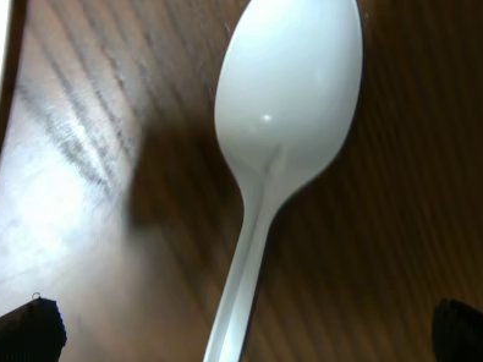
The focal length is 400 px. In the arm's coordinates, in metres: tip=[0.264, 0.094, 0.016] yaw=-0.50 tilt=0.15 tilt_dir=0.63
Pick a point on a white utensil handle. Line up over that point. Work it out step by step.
White utensil handle: at (230, 325)
Spot straight below the gripper: (233, 259)
Gap right in the image ≈ 0.000 m
Gap up in the image ≈ -0.024 m
Image right, in the arm's axes = (cos(yaw), sin(yaw)) = (cos(-0.50), sin(-0.50)) = (0.878, -0.479)
Image up, in the arm's axes = (-sin(yaw), cos(yaw)) = (0.479, 0.878)
Move = gap right × image right + gap up × image up = 0.000 × (0.878, -0.479) + (-0.024) × (0.479, 0.878) = (-0.011, -0.021) m
Target = tip + move = (0.264, 0.094) + (-0.011, -0.021) = (0.253, 0.073) m
Length of the move = √((-0.011)² + (-0.021)²) = 0.024 m
Lined up before moving (within 0.02 m)? 0.024 ≥ 0.02, so no
